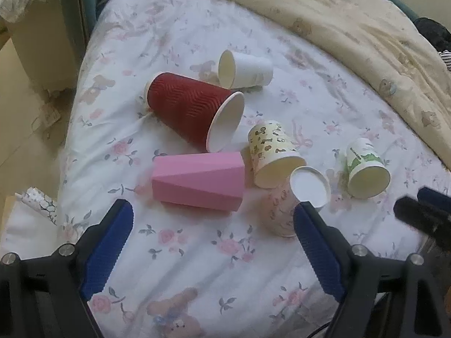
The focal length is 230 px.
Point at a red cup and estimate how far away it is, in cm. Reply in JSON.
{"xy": [203, 112], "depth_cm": 26.0}
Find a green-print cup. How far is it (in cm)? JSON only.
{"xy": [370, 177], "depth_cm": 27.3}
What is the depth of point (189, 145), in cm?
30.6
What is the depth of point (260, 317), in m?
0.181
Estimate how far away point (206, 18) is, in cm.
52.9
